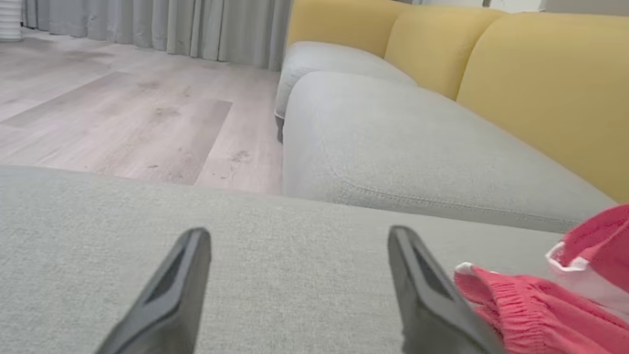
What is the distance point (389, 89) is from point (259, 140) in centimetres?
67.5

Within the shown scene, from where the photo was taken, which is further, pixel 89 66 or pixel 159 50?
pixel 159 50

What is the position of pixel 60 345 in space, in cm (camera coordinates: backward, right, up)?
(-22.0, -13.2, -8.8)

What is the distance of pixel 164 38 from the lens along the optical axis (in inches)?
138.98

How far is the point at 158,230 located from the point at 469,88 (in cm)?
149.0

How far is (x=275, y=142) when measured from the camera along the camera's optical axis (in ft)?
6.142

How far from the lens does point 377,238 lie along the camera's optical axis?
40.3 centimetres

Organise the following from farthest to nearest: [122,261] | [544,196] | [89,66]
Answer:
[89,66] → [544,196] → [122,261]

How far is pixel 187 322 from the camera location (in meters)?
0.080

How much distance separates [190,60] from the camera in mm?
3334

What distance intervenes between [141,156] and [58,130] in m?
0.333

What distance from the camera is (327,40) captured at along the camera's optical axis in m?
2.819

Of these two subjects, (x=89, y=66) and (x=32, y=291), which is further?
(x=89, y=66)

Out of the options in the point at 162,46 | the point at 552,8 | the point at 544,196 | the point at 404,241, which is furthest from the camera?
the point at 162,46

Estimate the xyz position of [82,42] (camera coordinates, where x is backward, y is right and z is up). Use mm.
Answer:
(-3275, -1715, 997)

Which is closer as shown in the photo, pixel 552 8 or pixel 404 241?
pixel 404 241

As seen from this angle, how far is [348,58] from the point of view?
2.087m

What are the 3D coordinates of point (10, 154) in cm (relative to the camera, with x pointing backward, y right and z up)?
(-127.6, -89.8, 6.7)

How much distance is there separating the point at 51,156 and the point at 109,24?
8.323 feet

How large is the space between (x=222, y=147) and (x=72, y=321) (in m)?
1.495

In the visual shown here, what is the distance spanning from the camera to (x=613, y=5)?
1.446 m

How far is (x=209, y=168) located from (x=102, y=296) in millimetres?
1239

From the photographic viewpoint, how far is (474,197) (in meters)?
0.686
